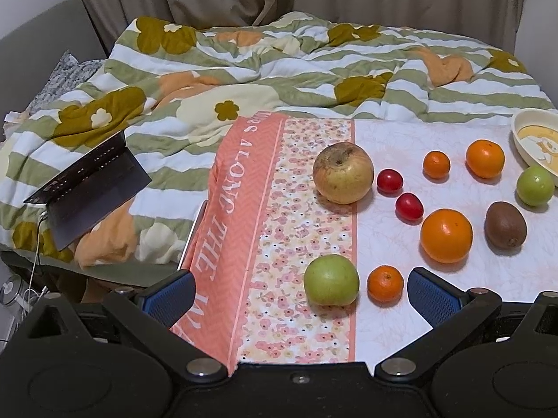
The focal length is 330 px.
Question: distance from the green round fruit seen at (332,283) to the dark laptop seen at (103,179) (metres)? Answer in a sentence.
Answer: The actual distance between the green round fruit seen at (332,283) and the dark laptop seen at (103,179) is close to 0.731 m.

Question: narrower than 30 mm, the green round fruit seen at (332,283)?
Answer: no

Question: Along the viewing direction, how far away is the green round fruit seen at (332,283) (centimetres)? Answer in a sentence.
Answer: The green round fruit seen at (332,283) lies at roughly 28.1 cm from the camera.

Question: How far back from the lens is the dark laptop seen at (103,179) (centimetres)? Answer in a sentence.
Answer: Measured from the camera, the dark laptop seen at (103,179) is 75.4 cm away.

